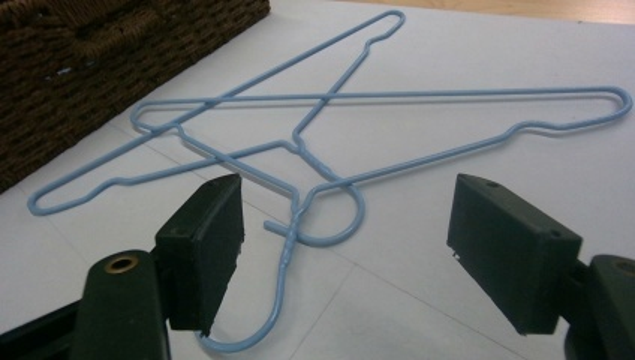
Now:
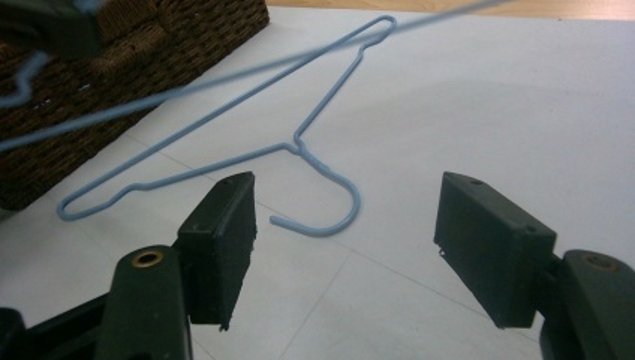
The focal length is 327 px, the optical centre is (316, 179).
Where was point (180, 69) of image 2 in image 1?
[172, 56]
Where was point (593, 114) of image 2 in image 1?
[621, 124]
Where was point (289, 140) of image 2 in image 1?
[288, 137]
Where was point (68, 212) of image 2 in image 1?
[39, 206]
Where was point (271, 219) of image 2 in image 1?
[265, 225]
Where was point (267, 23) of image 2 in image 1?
[267, 12]
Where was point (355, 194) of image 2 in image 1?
[359, 200]
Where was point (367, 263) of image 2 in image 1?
[372, 279]
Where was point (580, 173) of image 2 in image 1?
[609, 187]
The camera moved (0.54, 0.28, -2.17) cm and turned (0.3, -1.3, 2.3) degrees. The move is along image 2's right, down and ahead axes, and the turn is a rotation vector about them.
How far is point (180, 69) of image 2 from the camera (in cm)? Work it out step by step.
Same point in image 1: (172, 56)
Lens distortion: small
With the camera's turn undone = (172, 56) rotated by (-0.3, 1.3, -2.3) degrees = (176, 65)
Parallax in x = 176 - 180 = -4 px, too small to triangulate
Estimated depth: about 37.8 cm
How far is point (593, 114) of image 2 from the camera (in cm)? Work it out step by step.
Same point in image 1: (621, 124)
Lens distortion: small
With the camera's turn undone = (621, 124) rotated by (-0.3, 1.3, -2.3) degrees = (632, 112)
Parallax in x = 632 - 593 = 39 px
Pixels from centre = 632 - 316 = 316 px
Depth = (focal length * move right - pixels from centre * move ahead) / parallax = (327 * 0.54 - 316 * (-2.17)) / 39 = (176.58 - (-685.72)) / 39 = 862.3 / 39 = 22.1 cm
